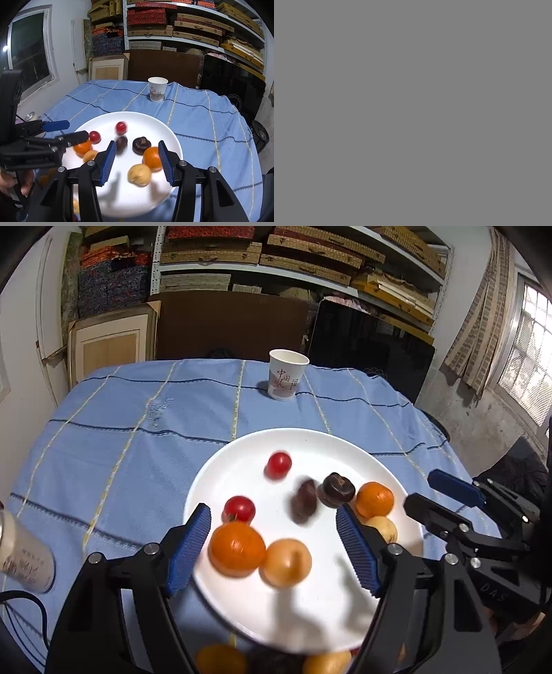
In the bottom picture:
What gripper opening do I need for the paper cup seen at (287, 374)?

Around 6.0 cm, I'd say.

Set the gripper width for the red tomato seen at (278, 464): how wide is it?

My estimate is 2.6 cm.

